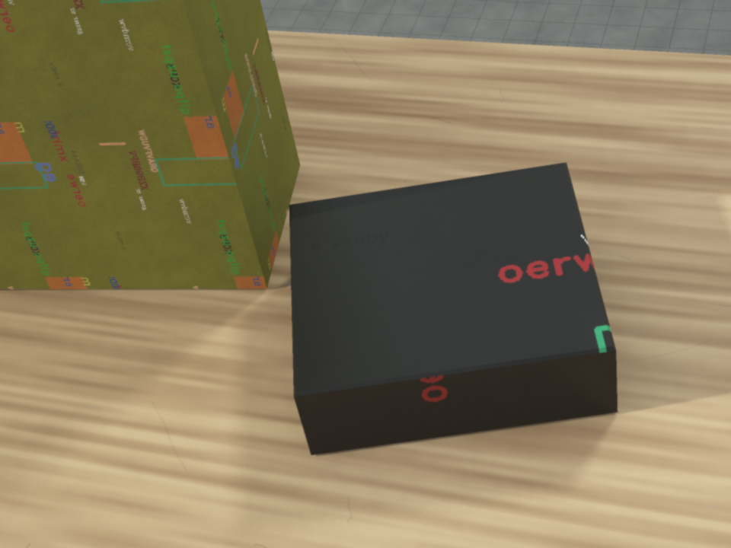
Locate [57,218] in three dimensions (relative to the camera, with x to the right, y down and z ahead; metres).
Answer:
(-0.090, -0.016, 0.381)

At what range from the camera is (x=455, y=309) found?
33.8 centimetres

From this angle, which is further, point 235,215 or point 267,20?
point 267,20

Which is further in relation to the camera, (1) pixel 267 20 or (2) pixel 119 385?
(1) pixel 267 20

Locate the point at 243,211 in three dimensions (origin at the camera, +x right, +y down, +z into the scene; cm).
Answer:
(-3.5, -1.8, 36.8)

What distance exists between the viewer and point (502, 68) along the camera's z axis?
451 millimetres

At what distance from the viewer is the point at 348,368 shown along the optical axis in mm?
329

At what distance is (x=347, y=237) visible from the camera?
36.4cm

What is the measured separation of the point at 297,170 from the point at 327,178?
0.035 feet

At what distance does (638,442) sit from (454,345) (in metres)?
0.053

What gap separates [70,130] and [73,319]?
0.218ft

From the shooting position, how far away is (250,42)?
1.228 feet

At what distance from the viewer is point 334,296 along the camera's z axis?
0.348 m

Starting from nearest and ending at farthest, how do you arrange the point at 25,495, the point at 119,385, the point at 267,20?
the point at 25,495
the point at 119,385
the point at 267,20

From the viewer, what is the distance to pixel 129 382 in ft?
1.223

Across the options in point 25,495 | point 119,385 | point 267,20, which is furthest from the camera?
point 267,20

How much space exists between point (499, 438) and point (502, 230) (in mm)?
57

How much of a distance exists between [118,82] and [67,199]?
0.049m

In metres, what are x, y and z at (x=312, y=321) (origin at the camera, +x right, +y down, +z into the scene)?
(-0.014, 0.013, 0.343)

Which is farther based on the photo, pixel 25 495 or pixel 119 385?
pixel 119 385

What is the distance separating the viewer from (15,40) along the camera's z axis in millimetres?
336

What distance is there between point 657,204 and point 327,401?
0.128 m

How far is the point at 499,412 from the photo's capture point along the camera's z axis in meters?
0.336
